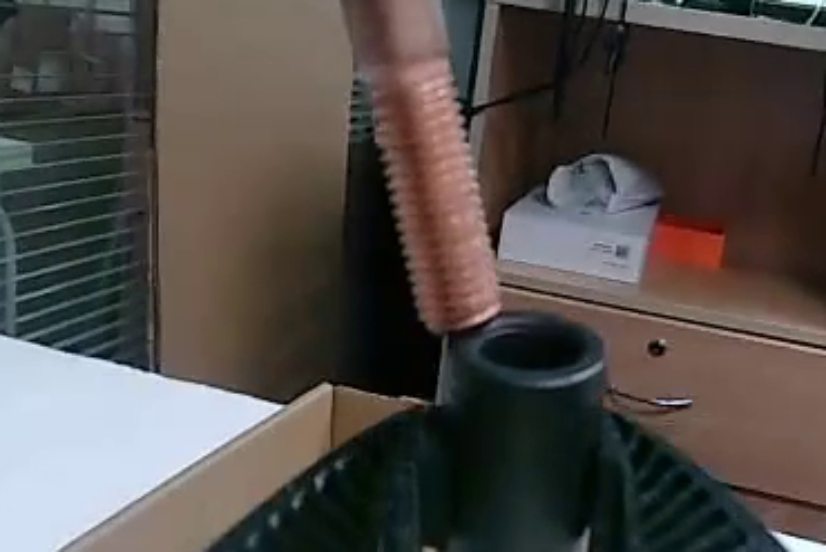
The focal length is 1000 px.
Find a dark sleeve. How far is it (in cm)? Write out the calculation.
Position in the image: (521, 465)
Edges: (458, 473), (597, 473)
Apparent span = 597 - 458 = 139 px
Real span ~ 1.8 cm
Distance = focal length * real span / apparent span = 1000 * 1.8 / 139 = 12.9 cm
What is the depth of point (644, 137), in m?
1.495
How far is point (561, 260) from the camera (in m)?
1.331
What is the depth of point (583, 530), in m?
0.131
